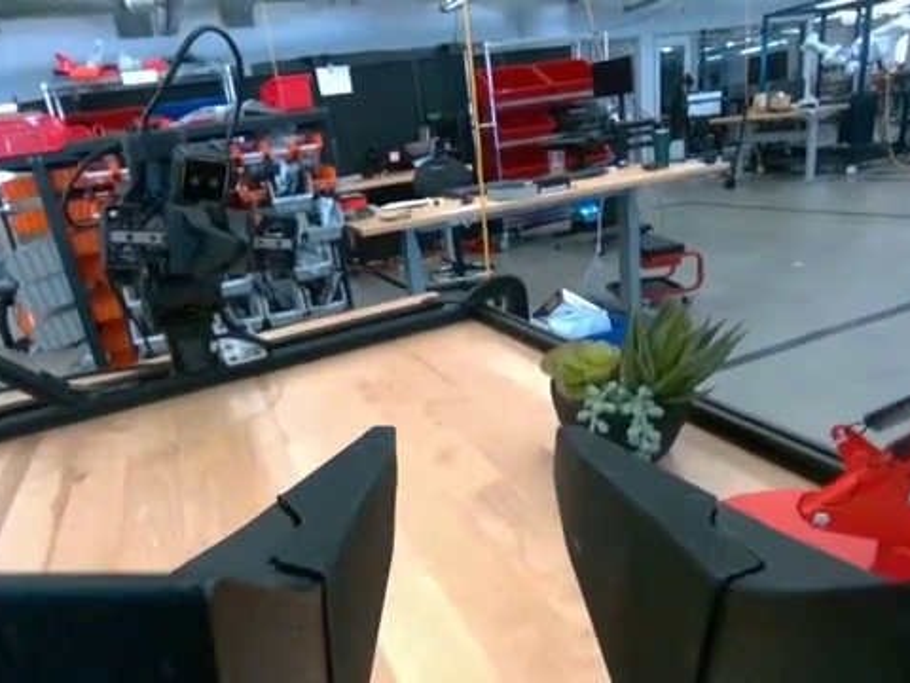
Which side of the fingers is the small potted plant at pixel (624, 391) on, and how far over?

5.1 inches right

What forward advance puts the fingertips level with the small potted plant at pixel (624, 391)?

about 11.0 inches

